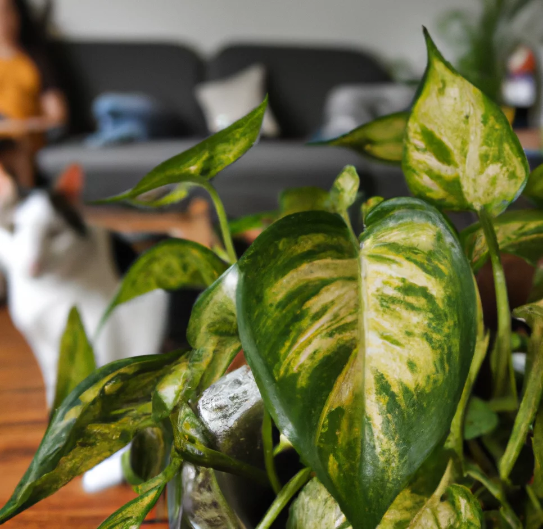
[request] Can you see whether the sofa cushion at <231, 183> or the white throw pillow at <236, 100> is farther from the camera?
[reply] the white throw pillow
[request] What's the distance to the sofa at <177, 95> from the camera position?
[reply] 4.31 metres
[request] What's the distance to the blue object on sofa at <127, 119> from the camera position?
[reply] 3.92 metres
[request] I want to know how far point <383, 24> is from the camera.
[reply] 4.64 metres
[request] Find the distance between point <241, 63> and the camera.
[reply] 4.33 metres
